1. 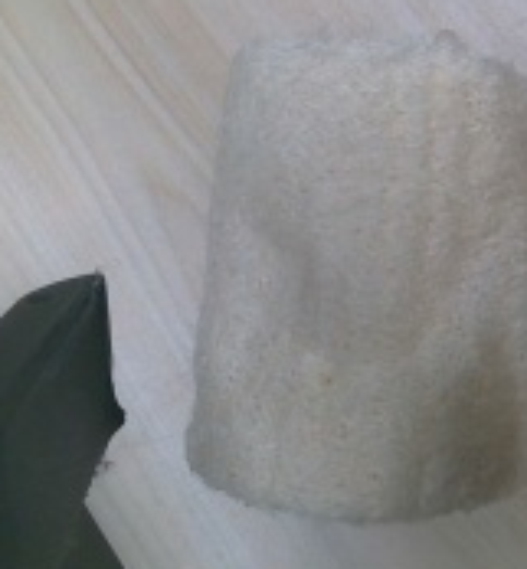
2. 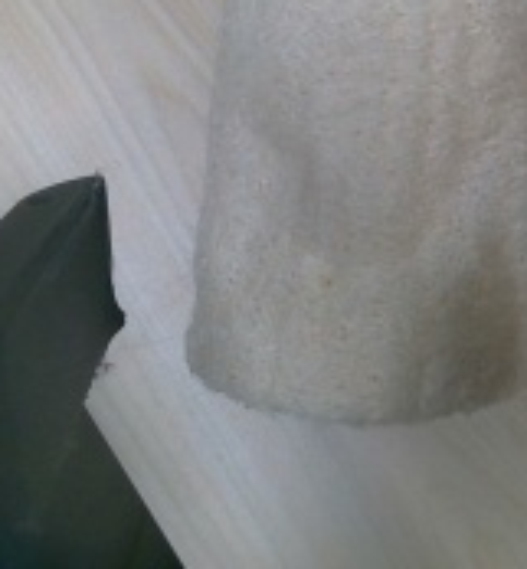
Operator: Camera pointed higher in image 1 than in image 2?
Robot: yes
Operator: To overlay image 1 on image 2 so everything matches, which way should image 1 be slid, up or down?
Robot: up
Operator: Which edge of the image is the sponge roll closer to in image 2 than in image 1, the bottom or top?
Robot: top
